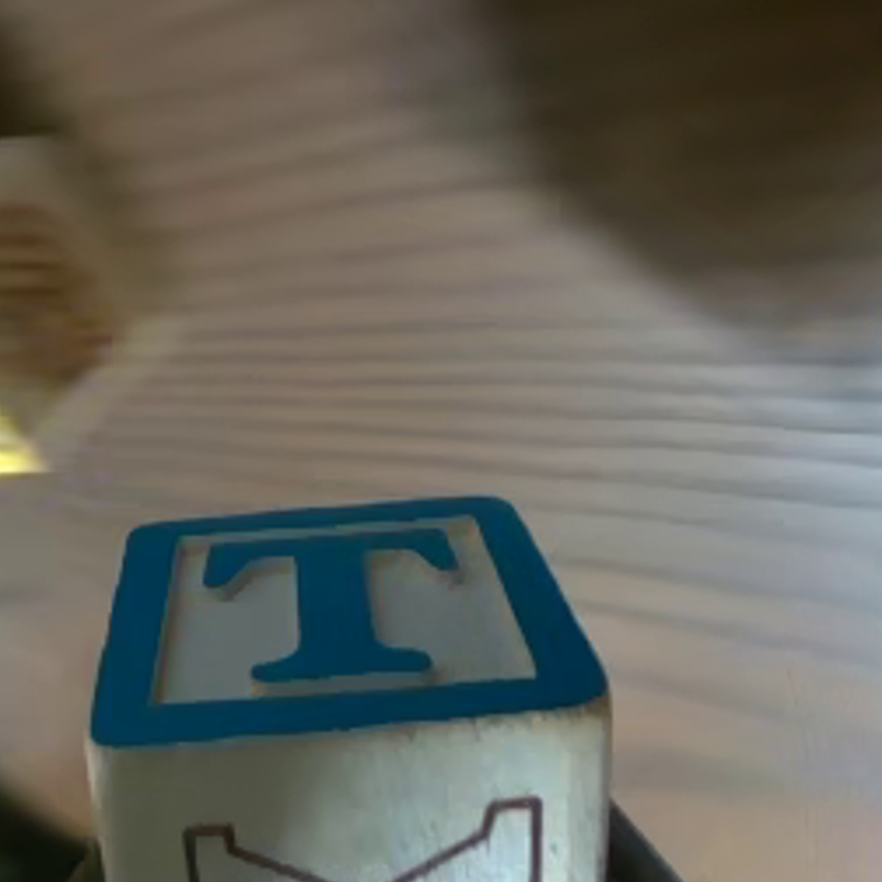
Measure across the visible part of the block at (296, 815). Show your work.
Real size: about 3.0 cm
Edges: (99, 831), (608, 790)
Size in the image = sqrt((608 - 99)^2 + (831 - 790)^2) = 511 px
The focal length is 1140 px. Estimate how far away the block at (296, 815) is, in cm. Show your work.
Distance = focal length * real size / size in the image = 1140 * 3.0 / 511 = 6.7 cm
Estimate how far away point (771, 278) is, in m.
0.09
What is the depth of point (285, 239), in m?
0.12
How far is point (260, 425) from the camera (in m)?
0.16
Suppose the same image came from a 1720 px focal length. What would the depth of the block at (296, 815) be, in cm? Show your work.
Distance = focal length * real size / size in the image = 1720 * 3.0 / 511 = 10.1 cm
